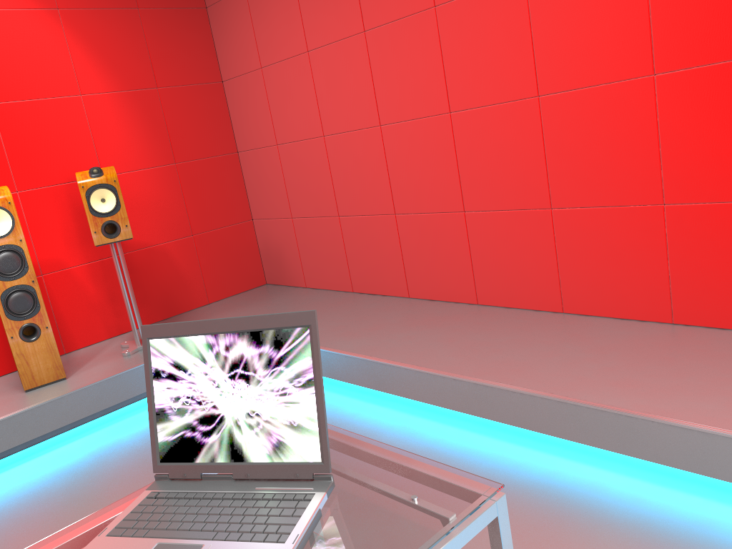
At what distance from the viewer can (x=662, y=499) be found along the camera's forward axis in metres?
1.93

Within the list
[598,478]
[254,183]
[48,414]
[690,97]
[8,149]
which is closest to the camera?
[598,478]

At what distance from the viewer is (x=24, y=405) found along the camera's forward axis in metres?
3.07

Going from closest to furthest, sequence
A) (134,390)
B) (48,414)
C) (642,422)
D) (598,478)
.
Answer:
1. (642,422)
2. (598,478)
3. (48,414)
4. (134,390)

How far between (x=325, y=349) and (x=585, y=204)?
54.0 inches

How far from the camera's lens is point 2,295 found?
3.16 m

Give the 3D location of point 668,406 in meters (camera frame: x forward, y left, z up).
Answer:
(1.97, -0.94, -0.41)

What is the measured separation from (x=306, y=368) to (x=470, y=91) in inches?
91.2

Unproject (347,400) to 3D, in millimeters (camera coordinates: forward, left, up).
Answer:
(3067, 92, -611)

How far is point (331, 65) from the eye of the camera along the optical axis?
3655mm

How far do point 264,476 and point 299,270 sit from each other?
3441 millimetres

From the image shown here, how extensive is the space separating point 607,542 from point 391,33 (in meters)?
2.55

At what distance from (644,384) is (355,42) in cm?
233

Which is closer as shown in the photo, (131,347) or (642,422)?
(642,422)

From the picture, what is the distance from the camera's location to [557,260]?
2927 millimetres

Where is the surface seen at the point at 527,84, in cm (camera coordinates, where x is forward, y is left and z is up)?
(279, -71, 84)

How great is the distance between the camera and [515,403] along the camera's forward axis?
2296 millimetres

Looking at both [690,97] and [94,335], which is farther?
[94,335]

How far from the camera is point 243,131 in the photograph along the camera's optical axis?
14.7ft

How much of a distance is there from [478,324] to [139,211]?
2.38m

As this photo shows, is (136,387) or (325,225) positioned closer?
(136,387)

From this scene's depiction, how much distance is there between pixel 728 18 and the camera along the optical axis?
7.14ft

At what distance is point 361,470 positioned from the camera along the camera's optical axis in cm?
107
